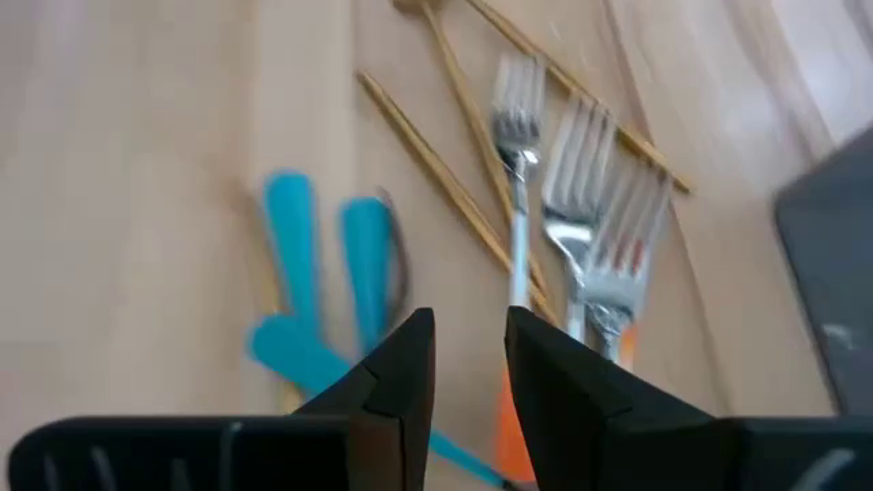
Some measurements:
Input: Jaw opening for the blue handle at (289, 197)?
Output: 1.5 cm
